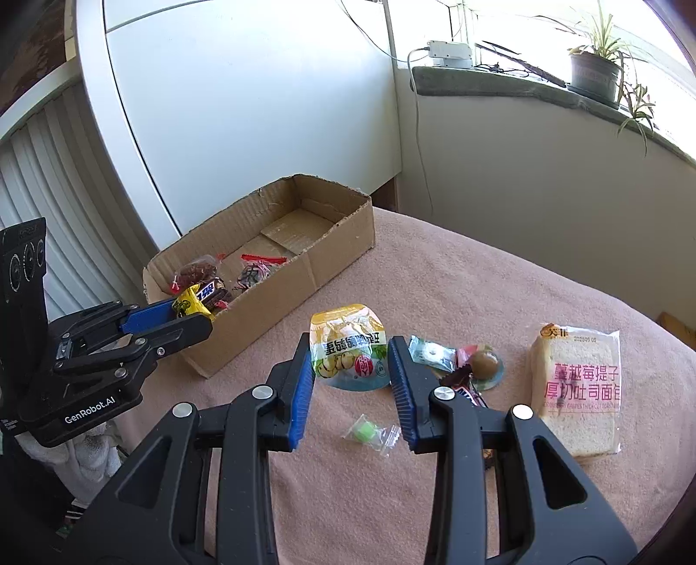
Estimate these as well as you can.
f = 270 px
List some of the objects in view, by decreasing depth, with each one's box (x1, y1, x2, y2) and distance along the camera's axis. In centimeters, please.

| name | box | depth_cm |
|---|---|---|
| cardboard box | [143, 175, 375, 378] | 36.6 |
| red plastic snack packet | [234, 254, 288, 290] | 27.8 |
| dark chocolate bar wrapper | [196, 277, 233, 314] | 27.1 |
| round brown candy | [467, 350, 499, 380] | 18.5 |
| dark chocolate bar wrapper | [440, 365, 494, 469] | 18.3 |

